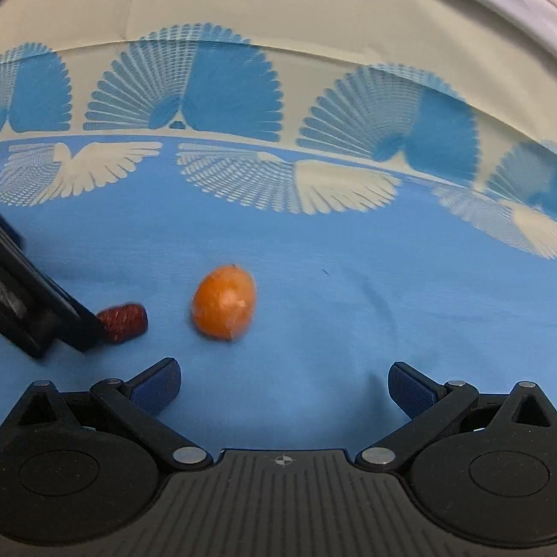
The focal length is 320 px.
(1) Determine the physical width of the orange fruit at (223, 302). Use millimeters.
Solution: ~34 millimeters
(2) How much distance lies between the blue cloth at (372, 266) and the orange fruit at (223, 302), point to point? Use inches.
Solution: ~4.7 inches
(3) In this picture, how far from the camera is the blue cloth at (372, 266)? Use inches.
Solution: ~9.0 inches
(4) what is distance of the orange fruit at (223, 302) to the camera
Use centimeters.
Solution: ~16.1 centimeters
